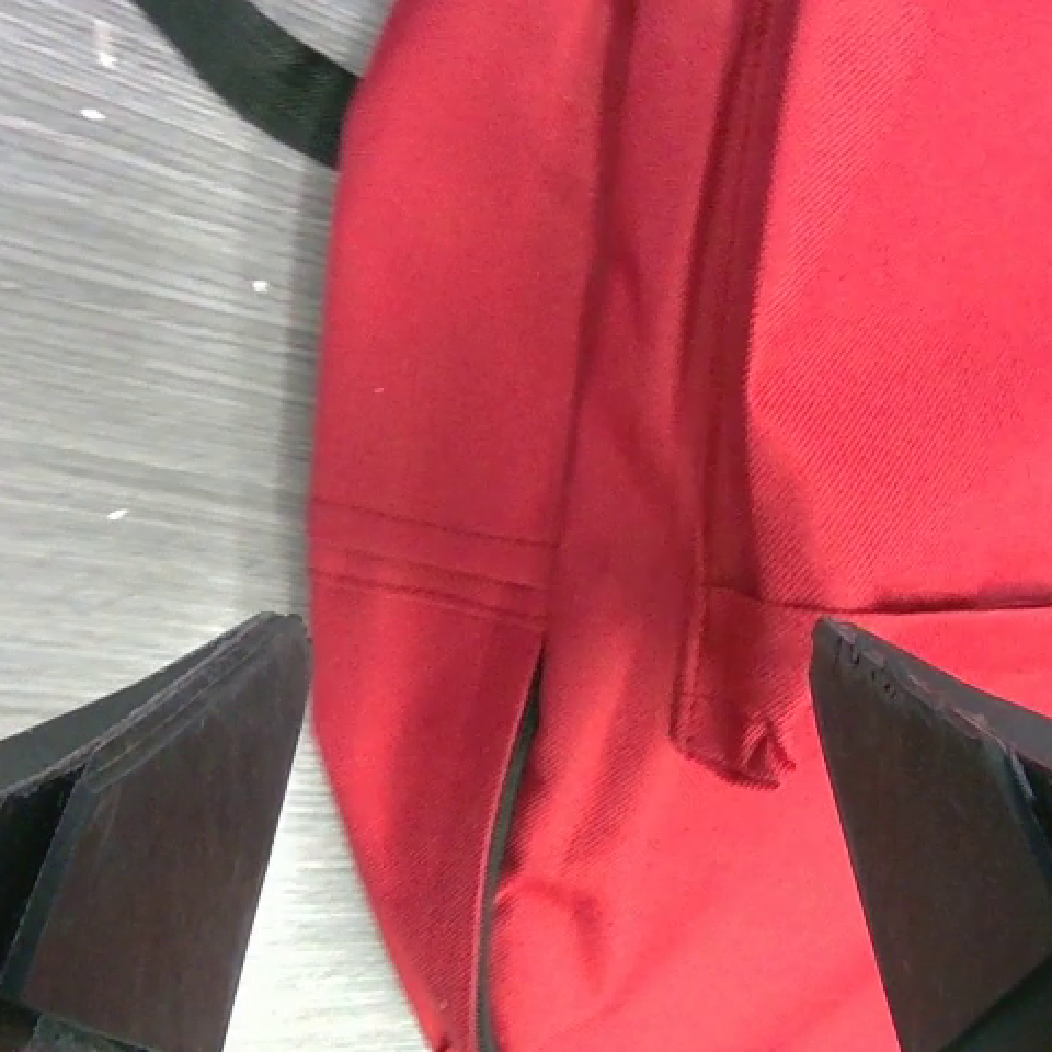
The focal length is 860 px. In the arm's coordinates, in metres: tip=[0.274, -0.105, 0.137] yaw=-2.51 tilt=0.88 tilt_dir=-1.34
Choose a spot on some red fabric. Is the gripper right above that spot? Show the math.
Red fabric: at (608, 296)
Where the gripper would land: (432, 578)
Gap right in the picture ≈ 0.040 m
Gap up in the picture ≈ 0.070 m
Picture right, in the arm's axes = (cos(yaw), sin(yaw)) = (cos(-2.51), sin(-2.51)) = (-0.807, -0.590)
Picture up, in the arm's axes = (-sin(yaw), cos(yaw)) = (0.590, -0.807)
Move = gap right * picture right + gap up * picture up = 0.040 * (-0.807, -0.590) + 0.070 * (0.590, -0.807) = (0.009, -0.080) m
New position = tip + move = (0.274, -0.105) + (0.009, -0.080) = (0.283, -0.185) m
Length of the move = sqrt(0.009^2 + (-0.080)^2) = 0.081 m
Lined up (within 0.02 m)? 0.081 >= 0.02, so no
